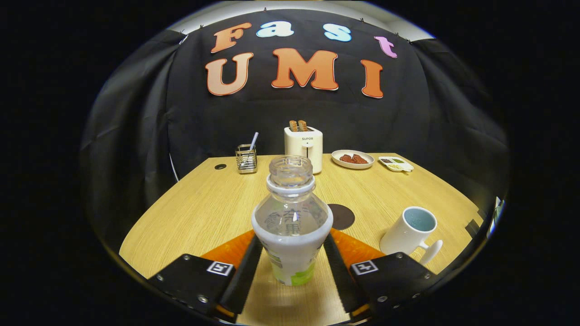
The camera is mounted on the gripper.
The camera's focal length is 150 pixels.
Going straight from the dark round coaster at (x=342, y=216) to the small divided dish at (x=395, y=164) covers 0.468 meters.
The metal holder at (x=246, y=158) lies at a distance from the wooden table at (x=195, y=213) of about 0.265 meters.
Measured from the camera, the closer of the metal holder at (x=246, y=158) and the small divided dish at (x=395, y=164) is the metal holder.
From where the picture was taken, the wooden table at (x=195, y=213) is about 0.289 meters away.
